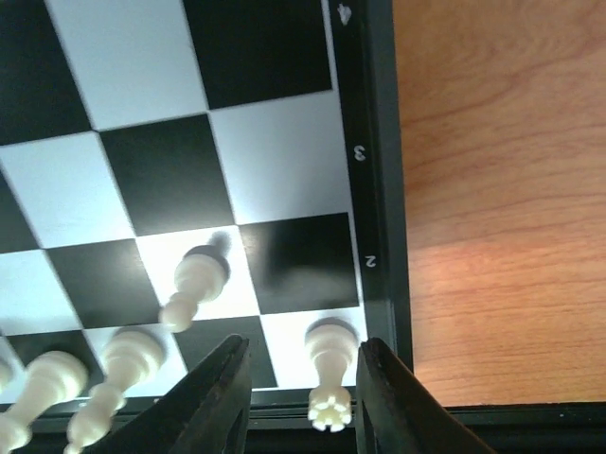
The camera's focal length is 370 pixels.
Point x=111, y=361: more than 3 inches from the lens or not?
Yes.
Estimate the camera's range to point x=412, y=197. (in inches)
About 4.5 inches.
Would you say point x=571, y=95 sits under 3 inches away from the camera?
No.
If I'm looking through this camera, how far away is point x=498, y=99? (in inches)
About 4.0 inches.
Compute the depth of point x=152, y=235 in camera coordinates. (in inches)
About 4.3 inches.
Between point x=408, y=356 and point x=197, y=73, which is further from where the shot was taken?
Point x=408, y=356.
